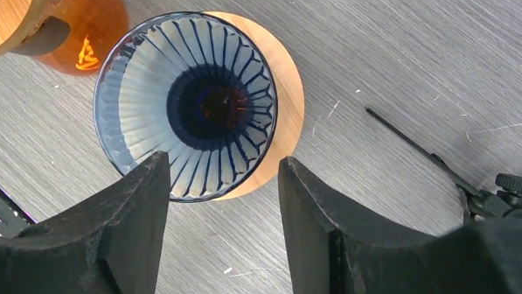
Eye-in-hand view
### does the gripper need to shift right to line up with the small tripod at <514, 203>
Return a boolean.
True

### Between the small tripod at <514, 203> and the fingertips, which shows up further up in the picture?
The fingertips.

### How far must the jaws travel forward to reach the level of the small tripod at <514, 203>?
31 millimeters.

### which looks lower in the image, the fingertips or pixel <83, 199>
Pixel <83, 199>.

